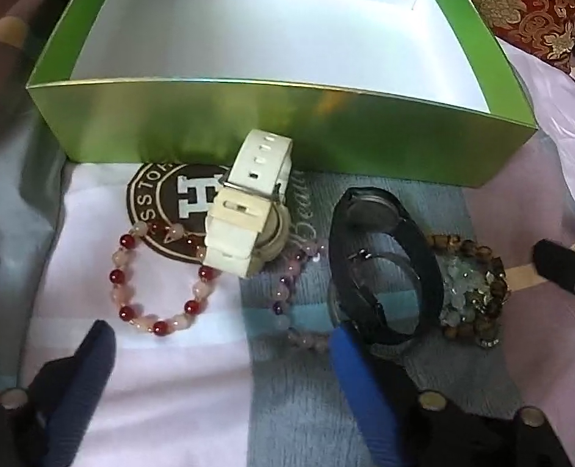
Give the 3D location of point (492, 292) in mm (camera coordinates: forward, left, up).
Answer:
(191, -119, -33)

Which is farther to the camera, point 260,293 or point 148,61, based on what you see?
point 148,61

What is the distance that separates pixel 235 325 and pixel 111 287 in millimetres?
67

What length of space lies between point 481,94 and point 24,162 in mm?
298

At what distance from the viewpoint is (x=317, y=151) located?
0.20 metres

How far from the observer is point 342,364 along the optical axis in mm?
110

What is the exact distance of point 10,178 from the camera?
0.16 m

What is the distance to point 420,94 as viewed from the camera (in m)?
0.26

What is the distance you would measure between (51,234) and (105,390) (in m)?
0.09

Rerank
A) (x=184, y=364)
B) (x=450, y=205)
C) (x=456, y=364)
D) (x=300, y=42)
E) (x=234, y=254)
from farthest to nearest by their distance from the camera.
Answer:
(x=300, y=42) > (x=450, y=205) > (x=456, y=364) > (x=184, y=364) > (x=234, y=254)

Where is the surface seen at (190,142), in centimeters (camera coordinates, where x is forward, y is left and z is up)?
(19.2, 5.1, 4.9)

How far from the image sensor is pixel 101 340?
0.09 metres

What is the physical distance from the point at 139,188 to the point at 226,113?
69 mm

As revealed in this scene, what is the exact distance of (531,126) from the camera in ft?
0.57

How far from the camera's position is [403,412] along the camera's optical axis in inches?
3.03

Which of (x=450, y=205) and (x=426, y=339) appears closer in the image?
(x=426, y=339)

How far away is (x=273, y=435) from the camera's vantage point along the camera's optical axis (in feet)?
0.52

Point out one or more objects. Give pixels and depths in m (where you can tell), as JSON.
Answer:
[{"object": "open green box", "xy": [285, 127], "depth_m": 0.183}, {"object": "purple bead bracelet", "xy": [286, 291]}, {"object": "white watch", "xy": [251, 207], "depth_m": 0.147}, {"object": "black watch", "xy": [386, 268], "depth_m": 0.207}]
